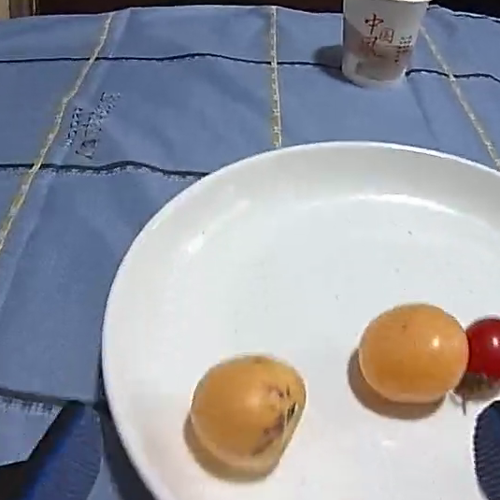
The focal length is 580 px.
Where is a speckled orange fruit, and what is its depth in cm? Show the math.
Position in the image: (247, 414)
Endpoints: (193, 390), (291, 437)
Apparent size = sqrt((291 - 193)^2 + (437 - 390)^2) = 109 px
True size ≈ 3.7 cm
Distance = focal length * true size / apparent size = 580 * 3.7 / 109 = 19.7 cm
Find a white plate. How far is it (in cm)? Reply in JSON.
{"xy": [323, 226], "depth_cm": 30.3}
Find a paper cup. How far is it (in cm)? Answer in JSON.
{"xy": [382, 28], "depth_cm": 40.6}
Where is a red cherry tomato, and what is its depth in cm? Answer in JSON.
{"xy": [493, 348], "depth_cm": 22.7}
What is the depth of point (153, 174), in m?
0.341
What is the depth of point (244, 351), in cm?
24.6
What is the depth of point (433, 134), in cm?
40.9
